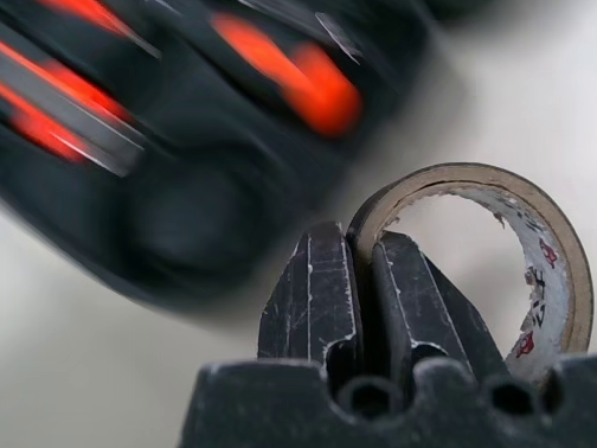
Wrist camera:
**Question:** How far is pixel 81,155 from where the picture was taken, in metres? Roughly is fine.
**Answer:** 0.17 metres

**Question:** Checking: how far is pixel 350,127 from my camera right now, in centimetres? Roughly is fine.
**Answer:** 16 centimetres

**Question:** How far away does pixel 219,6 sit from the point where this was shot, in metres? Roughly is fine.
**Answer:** 0.19 metres

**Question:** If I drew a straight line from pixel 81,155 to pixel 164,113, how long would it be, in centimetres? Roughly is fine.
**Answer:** 3 centimetres

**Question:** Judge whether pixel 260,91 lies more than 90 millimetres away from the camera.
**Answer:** yes

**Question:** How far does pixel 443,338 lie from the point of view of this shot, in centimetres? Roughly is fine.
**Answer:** 6 centimetres

